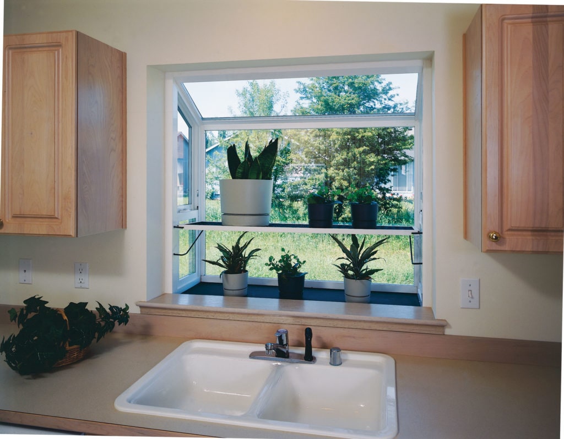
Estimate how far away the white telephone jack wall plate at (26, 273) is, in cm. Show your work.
Opposite edges: (25, 258), (25, 284)
True span ≈ 11.2 cm
Span in pixels = 284 - 258 = 26 px
Focal length ≈ 410 px
Depth = focal length · true span / span in pixels = 410 · 11.2 / 26 = 176.6 cm
